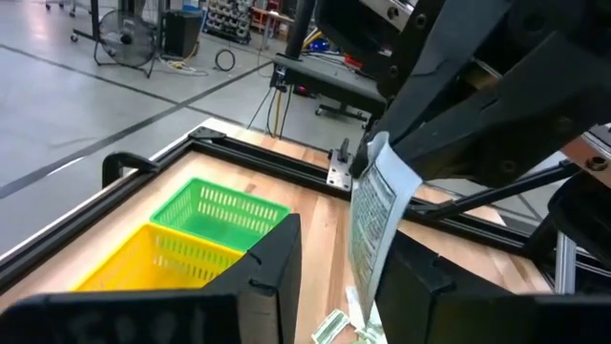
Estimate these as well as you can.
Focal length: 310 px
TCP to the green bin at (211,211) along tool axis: 32cm.
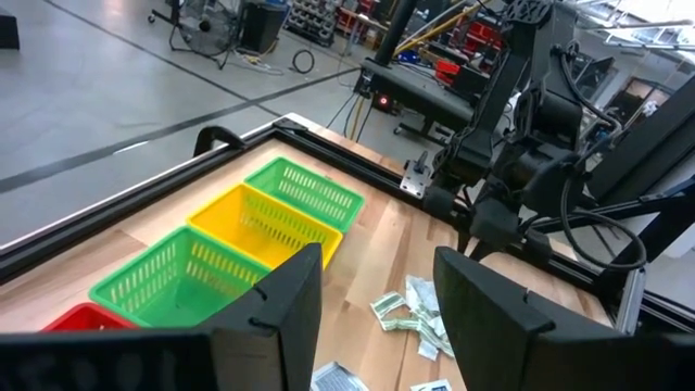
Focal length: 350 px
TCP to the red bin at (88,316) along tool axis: 11cm.
